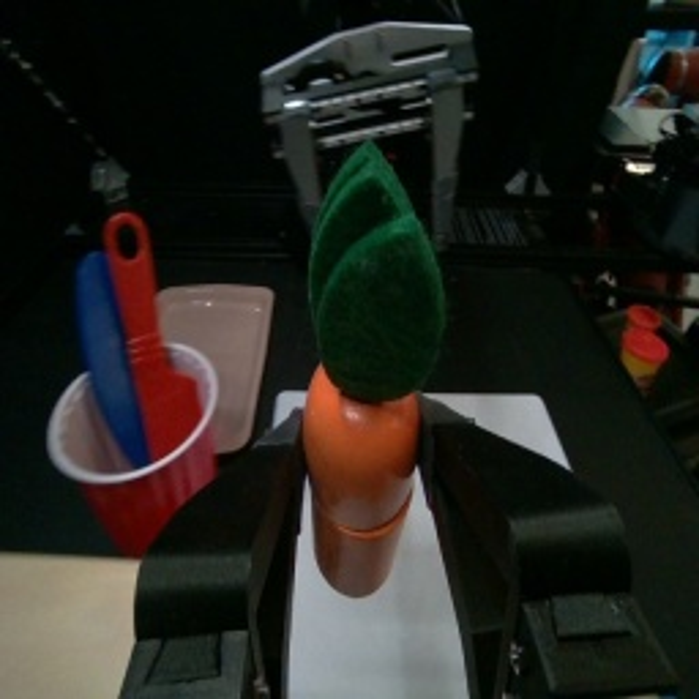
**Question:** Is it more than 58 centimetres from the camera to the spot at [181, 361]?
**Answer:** nope

